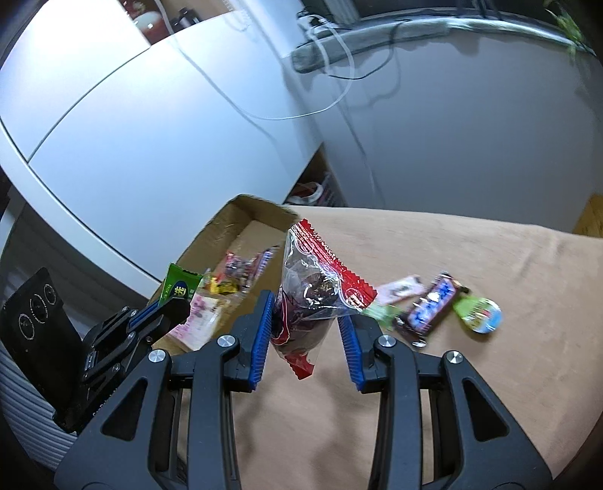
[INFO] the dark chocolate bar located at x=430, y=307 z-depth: 17.8 centimeters.
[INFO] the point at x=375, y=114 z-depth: 55.8 centimeters.
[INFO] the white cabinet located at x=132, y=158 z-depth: 30.3 centimeters.
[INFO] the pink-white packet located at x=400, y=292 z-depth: 21.6 centimeters.
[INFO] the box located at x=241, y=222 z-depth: 38.9 centimeters.
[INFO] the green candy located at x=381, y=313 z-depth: 21.2 centimeters.
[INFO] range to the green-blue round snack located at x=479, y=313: 15.3 centimeters.
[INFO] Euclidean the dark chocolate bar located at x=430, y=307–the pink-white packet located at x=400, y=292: 4.1 centimeters.
